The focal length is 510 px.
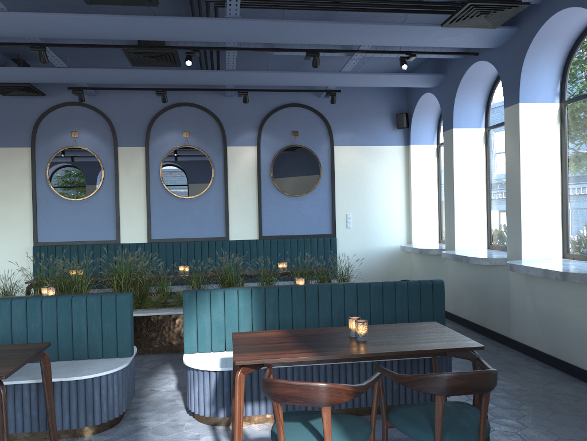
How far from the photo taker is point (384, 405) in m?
2.76

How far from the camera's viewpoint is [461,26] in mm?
5233

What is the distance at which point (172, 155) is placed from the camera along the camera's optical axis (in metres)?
8.17

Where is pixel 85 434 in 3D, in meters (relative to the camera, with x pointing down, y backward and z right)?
(1.52, -3.61, -1.48)

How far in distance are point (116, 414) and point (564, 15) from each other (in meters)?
5.27

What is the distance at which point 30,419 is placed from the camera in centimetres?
352

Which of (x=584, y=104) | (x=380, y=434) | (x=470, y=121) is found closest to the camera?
(x=380, y=434)

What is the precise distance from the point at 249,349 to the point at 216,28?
3.42m

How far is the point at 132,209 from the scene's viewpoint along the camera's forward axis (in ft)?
26.6

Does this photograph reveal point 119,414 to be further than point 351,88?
No

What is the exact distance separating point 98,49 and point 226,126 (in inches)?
86.7

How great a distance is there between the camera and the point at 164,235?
26.8 feet

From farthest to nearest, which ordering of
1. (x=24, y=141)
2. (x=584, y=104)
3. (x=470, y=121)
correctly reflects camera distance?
(x=24, y=141), (x=470, y=121), (x=584, y=104)

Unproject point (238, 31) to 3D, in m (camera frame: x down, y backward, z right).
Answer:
(-1.91, -5.13, -0.55)

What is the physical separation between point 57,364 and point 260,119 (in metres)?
5.44

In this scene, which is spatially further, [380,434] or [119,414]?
[119,414]

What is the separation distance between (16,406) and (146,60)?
417 cm

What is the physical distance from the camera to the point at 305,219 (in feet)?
27.9

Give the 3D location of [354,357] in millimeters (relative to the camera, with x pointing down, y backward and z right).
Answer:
(762, -2833, 340)

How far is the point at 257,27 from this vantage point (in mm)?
5096

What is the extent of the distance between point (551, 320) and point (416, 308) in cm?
166

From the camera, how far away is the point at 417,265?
8424mm

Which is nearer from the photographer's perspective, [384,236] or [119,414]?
[119,414]
